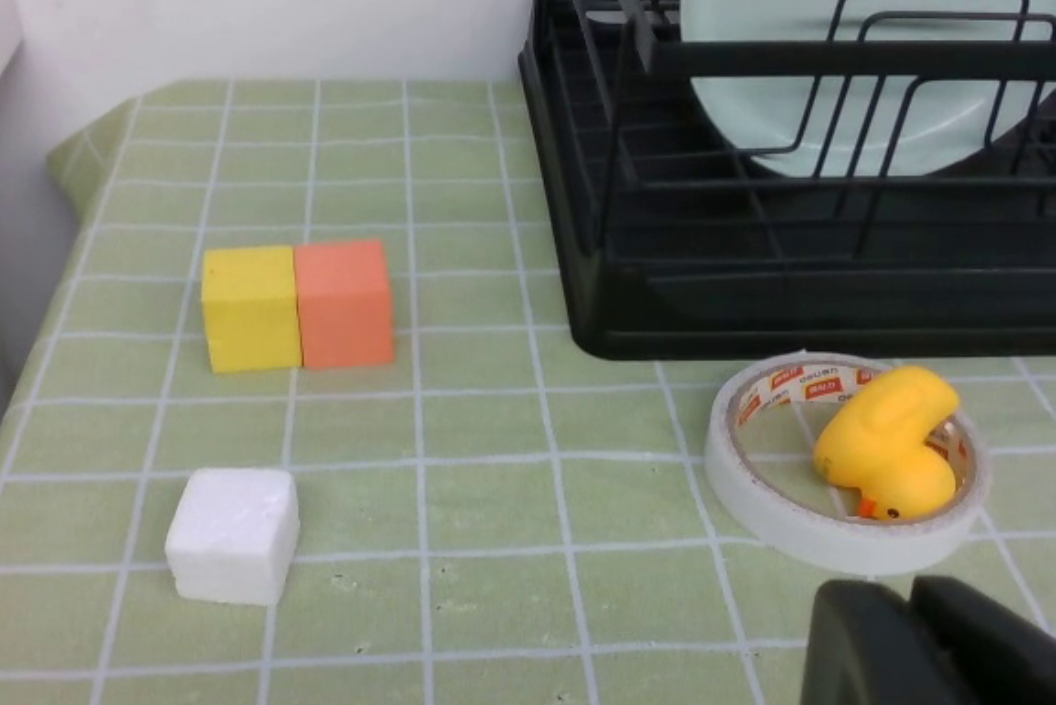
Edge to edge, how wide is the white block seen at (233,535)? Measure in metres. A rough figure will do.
0.04
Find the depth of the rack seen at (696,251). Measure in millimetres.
478
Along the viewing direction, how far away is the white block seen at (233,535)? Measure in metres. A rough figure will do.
0.35
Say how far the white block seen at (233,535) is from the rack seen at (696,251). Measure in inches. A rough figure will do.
9
